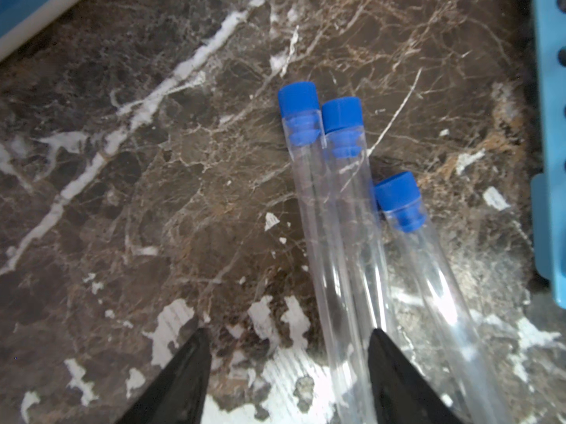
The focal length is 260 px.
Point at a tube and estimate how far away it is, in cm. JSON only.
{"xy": [397, 192], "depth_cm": 9.8}
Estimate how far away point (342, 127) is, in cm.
10.2
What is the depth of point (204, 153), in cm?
11.2
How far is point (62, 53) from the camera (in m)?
0.113
